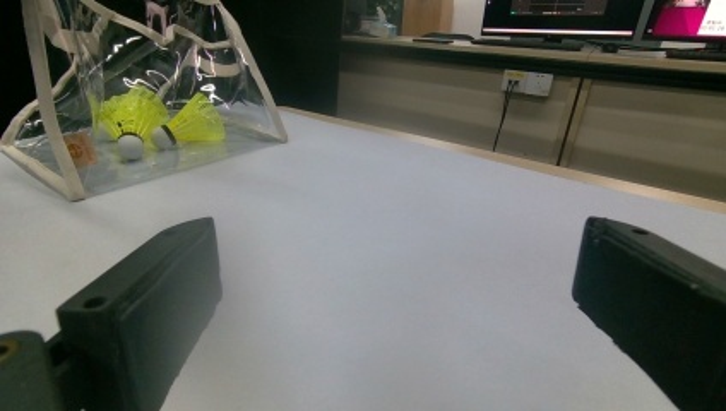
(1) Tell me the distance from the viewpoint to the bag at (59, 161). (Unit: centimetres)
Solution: 31.5 cm.
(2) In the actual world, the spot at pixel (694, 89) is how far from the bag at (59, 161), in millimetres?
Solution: 1446 mm.
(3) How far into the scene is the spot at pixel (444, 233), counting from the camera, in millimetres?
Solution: 301 mm.
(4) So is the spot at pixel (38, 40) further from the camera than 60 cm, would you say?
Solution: Nope.
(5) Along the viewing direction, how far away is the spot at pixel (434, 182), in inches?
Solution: 15.5 in.
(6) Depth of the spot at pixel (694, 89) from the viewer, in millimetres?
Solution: 1056 mm.
